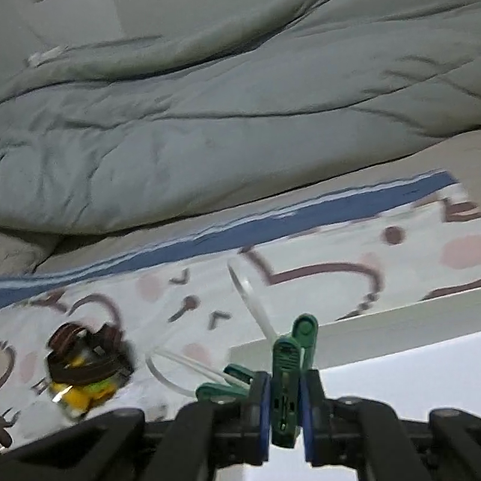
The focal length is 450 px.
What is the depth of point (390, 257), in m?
0.50
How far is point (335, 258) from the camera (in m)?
0.51
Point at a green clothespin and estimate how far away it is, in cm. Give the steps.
Position in the image: (289, 382)
Edges: (283, 447), (288, 336)
Apparent span = sqrt((288 - 283)^2 + (447 - 336)^2) = 111 px
Physical span ≈ 3.3 cm
Distance from the camera = focal length * physical span / apparent span = 450 * 3.3 / 111 = 13.4 cm
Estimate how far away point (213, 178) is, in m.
0.68
